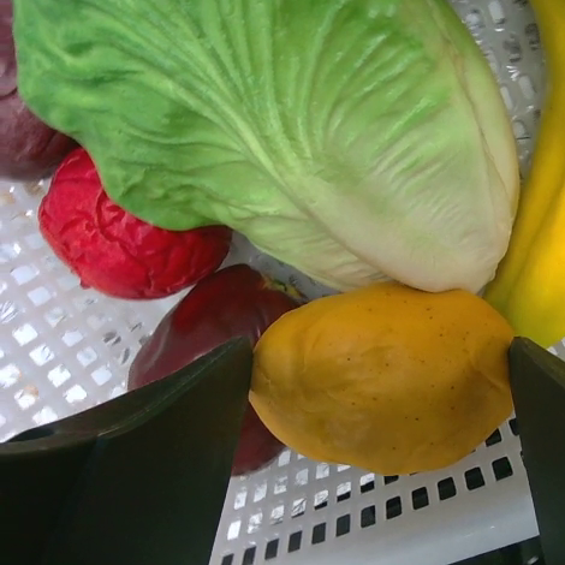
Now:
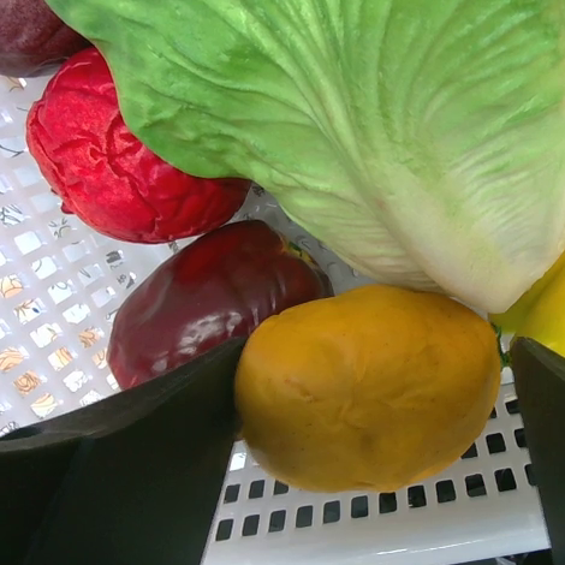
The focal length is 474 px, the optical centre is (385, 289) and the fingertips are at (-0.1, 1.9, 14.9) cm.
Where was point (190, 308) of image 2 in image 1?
[188, 347]
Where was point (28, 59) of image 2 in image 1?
[35, 164]
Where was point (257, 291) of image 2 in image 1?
[243, 324]
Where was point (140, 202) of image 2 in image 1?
[131, 261]
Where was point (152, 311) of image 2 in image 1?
[156, 356]
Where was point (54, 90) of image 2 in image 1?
[54, 184]
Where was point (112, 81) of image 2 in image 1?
[93, 164]
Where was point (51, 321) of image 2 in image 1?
[80, 382]
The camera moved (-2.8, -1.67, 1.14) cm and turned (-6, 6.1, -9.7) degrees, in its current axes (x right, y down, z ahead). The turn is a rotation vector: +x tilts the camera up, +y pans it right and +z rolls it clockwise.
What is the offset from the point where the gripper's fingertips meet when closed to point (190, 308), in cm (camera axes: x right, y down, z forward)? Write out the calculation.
Same point in image 1: (188, 347)
Lens distortion: small
Corrected for the turn = (188, 347) rotated by (6, -6.1, 9.7) degrees = (124, 259)
Parallax in x = 124 − 190 = -66 px
Pixels from centre = 124 − 385 = -261 px
Depth = (focal length × move right − pixels from centre × move ahead) / parallax = (474 × (-2.8) − (-261) × 1.14) / (-66) = (-1327.2 − (-297.54)) / (-66) = -1029.66 / (-66) = 15.6 cm
Right of the camera = (x − centre x) × depth / focal length = (190 − 385) × 15.6 / 474 = -6.4 cm
Down from the camera = (y − centre y) × depth / focal length = (308 − 289) × 15.6 / 474 = 0.6 cm
Offset = (right, down, depth) − fingertips = (-6.4, 0.6, 15.6) − (-0.1, 1.9, 14.9) = (-6.3, -1.3, 0.7) cm
Between the fingers? no
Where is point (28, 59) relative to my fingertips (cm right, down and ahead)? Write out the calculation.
Same point in image 1: (35, 164)
Lens distortion: small
Corrected for the turn = (35, 164) rotated by (6, -6.1, 9.7) degrees = (-33, 24)
Parallax in x = -33 − 28 = -61 px
Pixels from centre = -33 − 385 = -418 px
Depth = (focal length × move right − pixels from centre × move ahead) / parallax = (474 × (-2.8) − (-418) × 1.14) / (-61) = (-1327.2 − (-476.52)) / (-61) = -850.68 / (-61) = 13.9 cm
Right of the camera ≈ -10.6 cm
Down from the camera ≈ -6.9 cm
Offset = (right, down, depth) − fingertips = (-10.6, -6.9, 13.9) − (-0.1, 1.9, 14.9) = (-10.5, -8.8, -1.0) cm
Between the fingers? no
